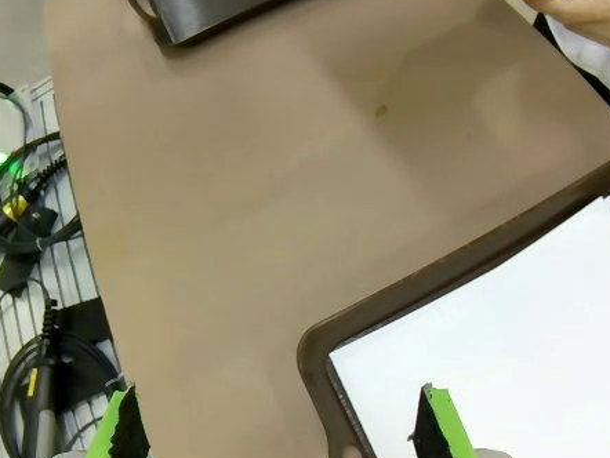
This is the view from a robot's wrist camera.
1. So how far away from us is the point at x=416, y=140 in this picture?
A: 30.7 inches B: 19.9 inches C: 72.9 inches D: 47.3 inches
B
2. Let me know the depth of the point at x=353, y=26.
A: 23.1 inches B: 14.1 inches C: 8.6 inches D: 5.3 inches
A
3. camera to the point at x=549, y=68 distance pls
A: 20.3 inches B: 35.6 inches
A
4. Tell me the distance from the viewpoint to the point at x=399, y=308.
A: 16.9 inches B: 27.5 inches C: 10.3 inches
A
5. How far from the camera would you say the point at x=479, y=442 is?
A: 7.0 inches B: 14.6 inches C: 3.3 inches
B
